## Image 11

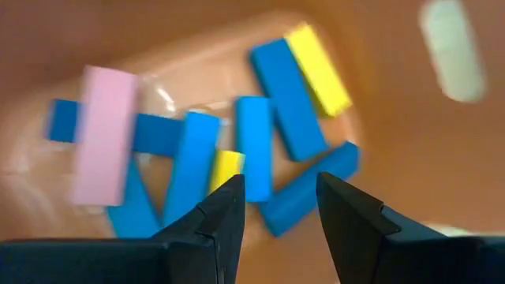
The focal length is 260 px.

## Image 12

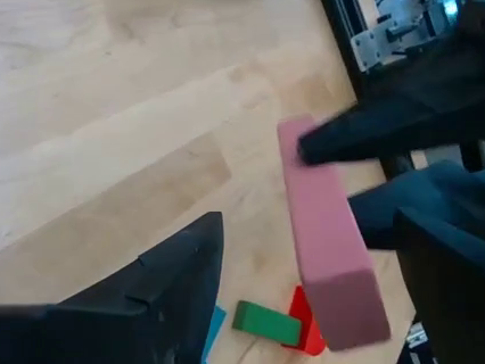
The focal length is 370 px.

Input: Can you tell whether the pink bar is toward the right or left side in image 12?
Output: right
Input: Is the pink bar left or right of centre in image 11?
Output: left
